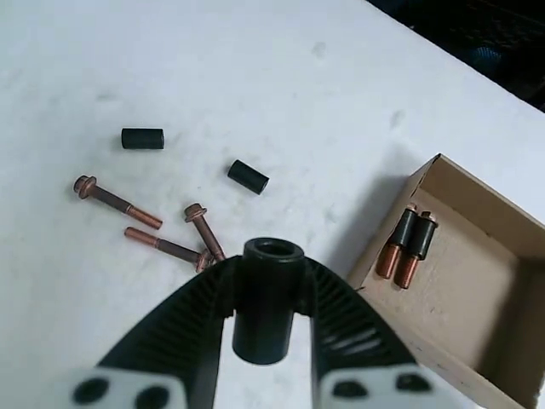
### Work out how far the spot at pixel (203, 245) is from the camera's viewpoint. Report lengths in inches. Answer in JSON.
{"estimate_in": 12.5}

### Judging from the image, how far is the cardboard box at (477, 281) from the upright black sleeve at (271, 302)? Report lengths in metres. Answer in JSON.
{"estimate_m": 0.295}

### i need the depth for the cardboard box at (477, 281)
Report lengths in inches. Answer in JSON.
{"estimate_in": 13.8}

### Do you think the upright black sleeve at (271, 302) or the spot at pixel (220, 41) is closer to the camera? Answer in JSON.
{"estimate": "upright black sleeve at (271, 302)"}

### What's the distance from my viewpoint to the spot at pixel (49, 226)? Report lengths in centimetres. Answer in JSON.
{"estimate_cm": 30.2}

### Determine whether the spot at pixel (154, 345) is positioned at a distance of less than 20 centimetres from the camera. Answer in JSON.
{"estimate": true}

